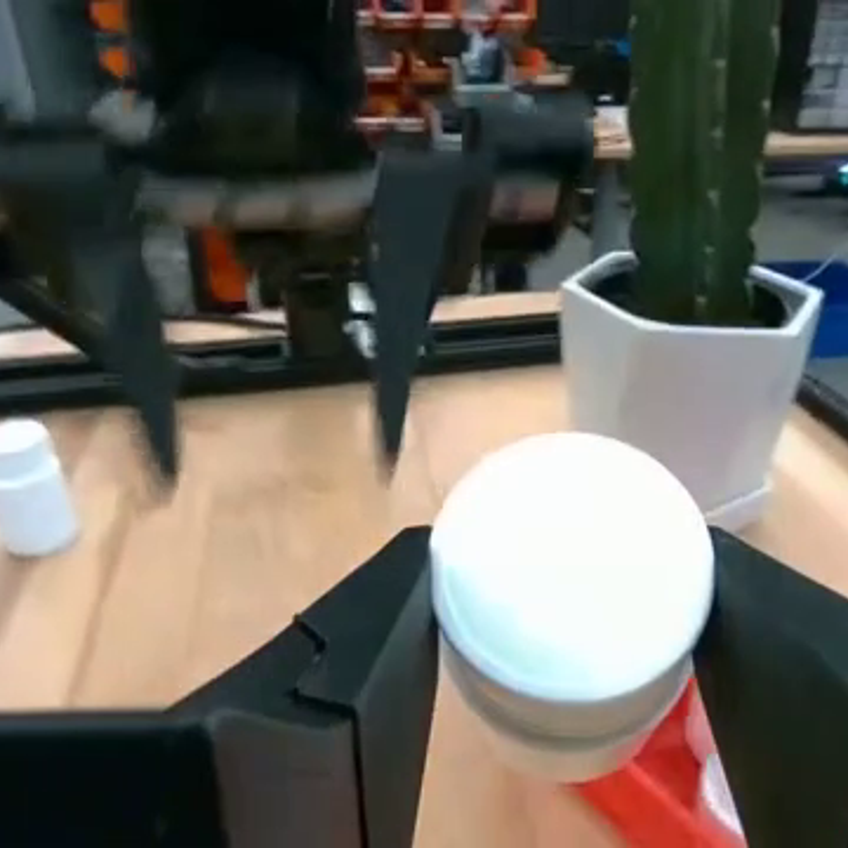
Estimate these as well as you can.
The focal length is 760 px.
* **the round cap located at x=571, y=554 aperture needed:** 0.034 metres.
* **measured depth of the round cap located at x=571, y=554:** 0.092 metres.
